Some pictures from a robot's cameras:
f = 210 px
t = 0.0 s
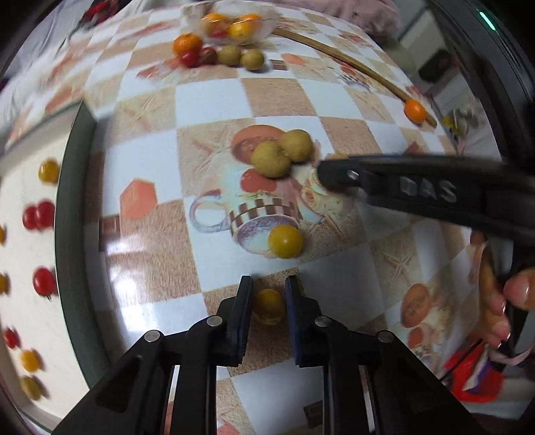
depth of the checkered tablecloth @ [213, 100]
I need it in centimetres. about 16 centimetres
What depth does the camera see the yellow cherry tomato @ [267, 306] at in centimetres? about 11 centimetres
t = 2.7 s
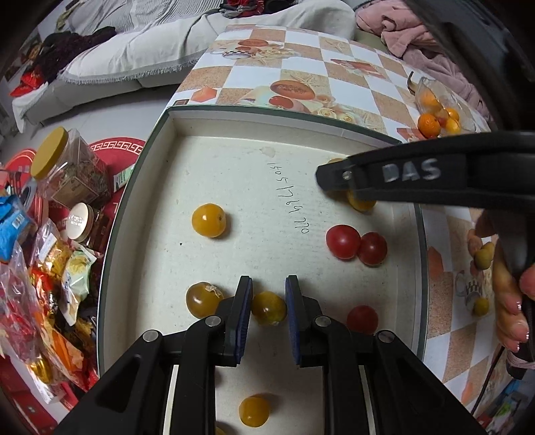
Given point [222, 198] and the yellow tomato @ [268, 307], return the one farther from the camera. point [222, 198]
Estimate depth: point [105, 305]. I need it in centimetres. about 9 centimetres
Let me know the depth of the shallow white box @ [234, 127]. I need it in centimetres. about 16 centimetres
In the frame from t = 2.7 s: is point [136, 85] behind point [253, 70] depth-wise yes
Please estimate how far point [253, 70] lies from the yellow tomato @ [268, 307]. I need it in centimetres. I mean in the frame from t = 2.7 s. about 28 centimetres
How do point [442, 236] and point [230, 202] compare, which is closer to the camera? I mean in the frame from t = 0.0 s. point [230, 202]
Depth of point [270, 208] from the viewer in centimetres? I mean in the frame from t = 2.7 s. about 15 centimetres
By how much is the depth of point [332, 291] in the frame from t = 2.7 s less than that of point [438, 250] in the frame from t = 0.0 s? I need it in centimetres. 5 centimetres
